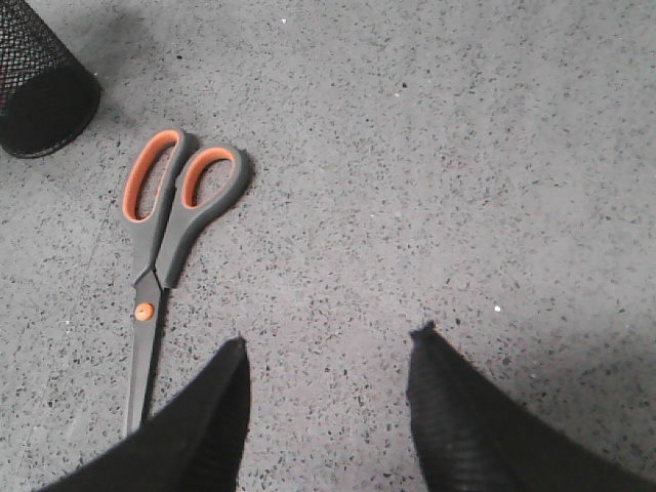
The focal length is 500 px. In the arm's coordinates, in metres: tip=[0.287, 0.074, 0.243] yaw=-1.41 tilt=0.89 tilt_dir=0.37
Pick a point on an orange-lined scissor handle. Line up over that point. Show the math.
Orange-lined scissor handle: pixel (165, 138)
Spot straight below the gripper: (406, 439)
Gap right in the image ~ -0.133 m
Gap up in the image ~ 0.186 m
Image right, in the arm's axes = (cos(yaw), sin(yaw)) = (cos(-1.41), sin(-1.41)) = (0.160, -0.987)
Image up, in the arm's axes = (-sin(yaw), cos(yaw)) = (0.987, 0.160)
Move = gap right * image right + gap up * image up = -0.133 * (0.160, -0.987) + 0.186 * (0.987, 0.160) = (0.162, 0.161) m
Target = tip + move = (0.287, 0.074) + (0.162, 0.161) = (0.449, 0.235) m
Length of the move = sqrt(0.162**2 + 0.161**2) = 0.228 m
Lined up before the move (within 0.02 m)? 0.228 >= 0.02, so no
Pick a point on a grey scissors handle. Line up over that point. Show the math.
Grey scissors handle: pixel (190, 217)
Spot straight below the gripper: (406, 439)
Gap right in the image ~ -0.111 m
Gap up in the image ~ 0.123 m
Image right, in the arm's axes = (cos(yaw), sin(yaw)) = (cos(-1.41), sin(-1.41)) = (0.160, -0.987)
Image up, in the arm's axes = (-sin(yaw), cos(yaw)) = (0.987, 0.160)
Move = gap right * image right + gap up * image up = -0.111 * (0.160, -0.987) + 0.123 * (0.987, 0.160) = (0.104, 0.129) m
Target = tip + move = (0.287, 0.074) + (0.104, 0.129) = (0.391, 0.203) m
Length of the move = sqrt(0.104**2 + 0.129**2) = 0.166 m
Lined up before the move (within 0.02 m)? 0.166 >= 0.02, so no
